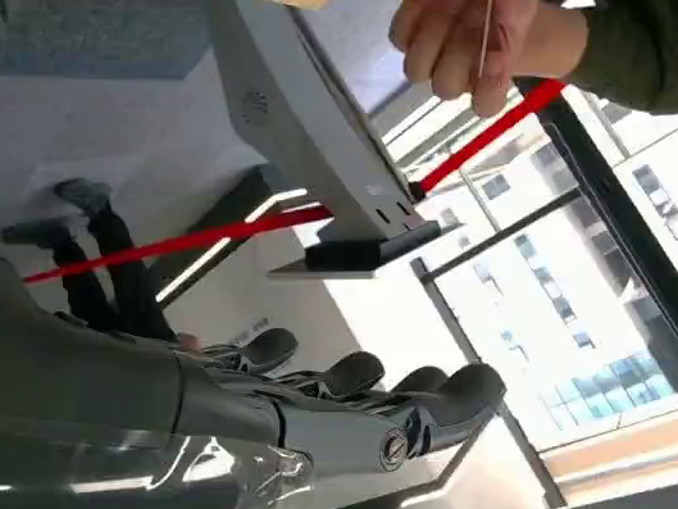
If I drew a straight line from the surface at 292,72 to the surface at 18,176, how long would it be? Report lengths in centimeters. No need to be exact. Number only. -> 127
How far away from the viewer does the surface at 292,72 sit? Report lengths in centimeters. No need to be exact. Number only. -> 142
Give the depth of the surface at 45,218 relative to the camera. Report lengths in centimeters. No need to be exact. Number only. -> 250
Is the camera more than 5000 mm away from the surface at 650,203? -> No.
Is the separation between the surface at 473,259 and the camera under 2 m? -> No.
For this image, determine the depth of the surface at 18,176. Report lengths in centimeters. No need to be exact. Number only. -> 208
